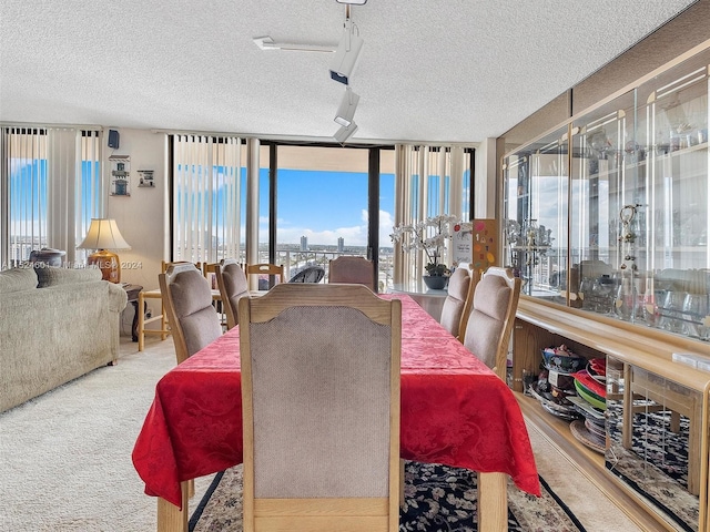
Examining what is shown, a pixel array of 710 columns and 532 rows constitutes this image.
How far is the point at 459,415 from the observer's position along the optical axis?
3.84ft

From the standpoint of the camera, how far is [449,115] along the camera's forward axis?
4.13 meters

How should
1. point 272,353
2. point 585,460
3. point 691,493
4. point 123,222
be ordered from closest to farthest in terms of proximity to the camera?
point 272,353 < point 691,493 < point 585,460 < point 123,222

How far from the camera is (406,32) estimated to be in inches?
100.0

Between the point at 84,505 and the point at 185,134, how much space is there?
13.6ft

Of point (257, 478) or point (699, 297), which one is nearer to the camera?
point (257, 478)

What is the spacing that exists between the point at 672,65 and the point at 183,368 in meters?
2.56

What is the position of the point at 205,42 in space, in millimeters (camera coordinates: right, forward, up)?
(-956, 2695, 1432)

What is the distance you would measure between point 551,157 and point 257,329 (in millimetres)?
3096

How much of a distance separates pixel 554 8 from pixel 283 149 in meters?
3.88

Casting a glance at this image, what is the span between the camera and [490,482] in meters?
1.22

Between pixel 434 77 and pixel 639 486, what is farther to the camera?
pixel 434 77

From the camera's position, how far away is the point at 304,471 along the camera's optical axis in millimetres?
1079

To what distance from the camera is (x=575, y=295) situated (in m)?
2.93

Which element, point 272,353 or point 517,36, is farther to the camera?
point 517,36

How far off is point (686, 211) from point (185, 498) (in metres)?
2.36

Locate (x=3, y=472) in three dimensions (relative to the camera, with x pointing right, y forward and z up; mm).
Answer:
(-1633, 1957, -962)

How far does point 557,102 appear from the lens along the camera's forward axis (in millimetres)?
3529

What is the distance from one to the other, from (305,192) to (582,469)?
4780 mm

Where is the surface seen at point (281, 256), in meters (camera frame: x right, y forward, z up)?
(-0.99, 5.66, 0.13)

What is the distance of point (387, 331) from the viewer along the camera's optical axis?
1.02 m

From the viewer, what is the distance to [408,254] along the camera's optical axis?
5.21m

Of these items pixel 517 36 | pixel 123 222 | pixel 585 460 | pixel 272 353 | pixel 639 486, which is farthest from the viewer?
pixel 123 222
